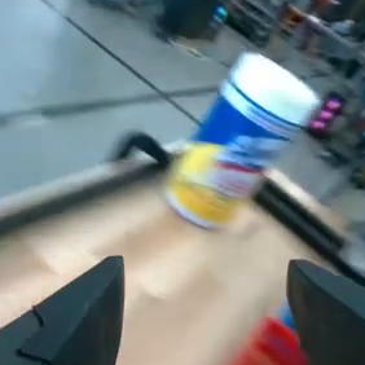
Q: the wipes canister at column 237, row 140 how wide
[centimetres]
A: 9.6 centimetres
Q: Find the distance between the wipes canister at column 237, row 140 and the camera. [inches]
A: 19.3 inches
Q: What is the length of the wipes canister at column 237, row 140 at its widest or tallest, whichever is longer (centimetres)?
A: 22.0 centimetres
